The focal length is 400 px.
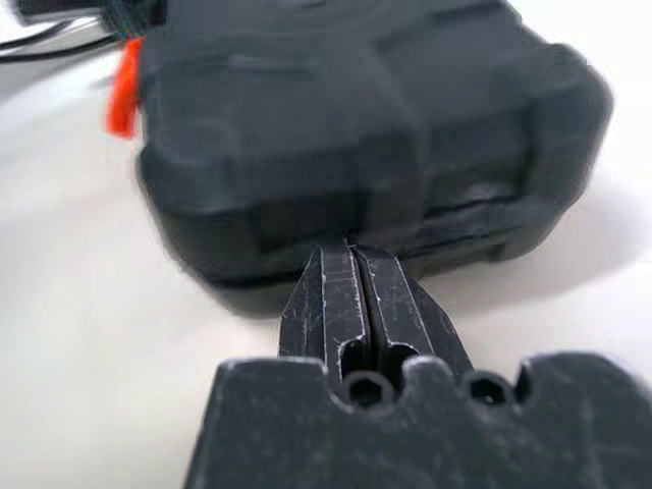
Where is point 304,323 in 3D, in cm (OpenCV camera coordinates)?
(-0.3, 1.3, 6.7)

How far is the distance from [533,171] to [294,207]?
6.2cm

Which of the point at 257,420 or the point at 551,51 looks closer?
the point at 257,420

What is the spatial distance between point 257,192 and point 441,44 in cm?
6.1

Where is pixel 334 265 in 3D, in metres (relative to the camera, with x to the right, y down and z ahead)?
(0.003, 0.004, 0.078)

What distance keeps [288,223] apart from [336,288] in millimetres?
27

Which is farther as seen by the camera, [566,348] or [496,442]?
[566,348]

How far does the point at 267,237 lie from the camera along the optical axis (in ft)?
0.329

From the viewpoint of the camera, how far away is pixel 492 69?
9.7cm

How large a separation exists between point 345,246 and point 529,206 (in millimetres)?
49

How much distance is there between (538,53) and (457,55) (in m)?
0.020

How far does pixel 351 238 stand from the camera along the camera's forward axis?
0.319 feet

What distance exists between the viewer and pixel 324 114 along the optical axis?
9.2 cm

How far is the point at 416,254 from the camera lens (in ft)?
0.341

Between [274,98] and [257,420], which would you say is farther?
[274,98]

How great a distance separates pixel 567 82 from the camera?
9.4cm

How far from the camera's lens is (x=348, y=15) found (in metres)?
0.110

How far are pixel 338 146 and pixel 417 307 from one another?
3.9 centimetres

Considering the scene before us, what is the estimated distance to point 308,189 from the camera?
88 mm

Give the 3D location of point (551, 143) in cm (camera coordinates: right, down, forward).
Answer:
(5.5, -2.4, 9.6)

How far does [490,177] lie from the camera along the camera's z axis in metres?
0.102
